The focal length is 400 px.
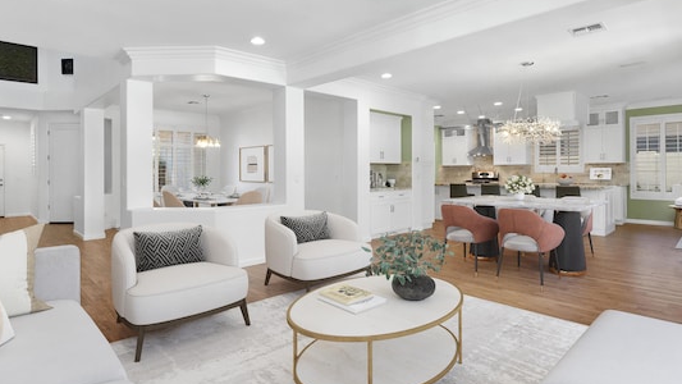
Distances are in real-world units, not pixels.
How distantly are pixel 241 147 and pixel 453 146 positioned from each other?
5905mm

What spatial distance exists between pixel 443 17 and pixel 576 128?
22.8 feet

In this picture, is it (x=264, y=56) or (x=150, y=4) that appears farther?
(x=264, y=56)

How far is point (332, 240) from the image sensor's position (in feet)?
13.8

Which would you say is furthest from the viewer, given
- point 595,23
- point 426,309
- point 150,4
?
point 595,23

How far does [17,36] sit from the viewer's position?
13.1 ft

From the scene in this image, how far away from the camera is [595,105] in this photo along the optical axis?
872 cm

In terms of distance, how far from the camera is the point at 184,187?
9.56 meters

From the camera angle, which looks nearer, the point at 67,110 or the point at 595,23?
the point at 595,23

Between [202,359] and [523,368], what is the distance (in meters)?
1.97

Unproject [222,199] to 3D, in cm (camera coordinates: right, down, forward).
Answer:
(-228, 13, 751)

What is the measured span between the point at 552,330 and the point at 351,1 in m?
3.05

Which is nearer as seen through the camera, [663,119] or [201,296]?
[201,296]

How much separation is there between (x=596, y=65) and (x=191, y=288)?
5.78 meters

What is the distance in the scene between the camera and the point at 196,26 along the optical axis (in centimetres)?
389

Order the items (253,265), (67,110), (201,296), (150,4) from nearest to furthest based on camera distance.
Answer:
(201,296), (150,4), (253,265), (67,110)

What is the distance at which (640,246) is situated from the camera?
6252mm

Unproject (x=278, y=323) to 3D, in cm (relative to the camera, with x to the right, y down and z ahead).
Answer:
(-49, 101, 305)

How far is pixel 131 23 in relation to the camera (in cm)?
376

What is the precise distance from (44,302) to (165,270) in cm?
92

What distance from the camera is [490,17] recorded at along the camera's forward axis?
10.6 ft

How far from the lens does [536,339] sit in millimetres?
2841

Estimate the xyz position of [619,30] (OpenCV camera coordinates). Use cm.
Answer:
(281, -164, 416)
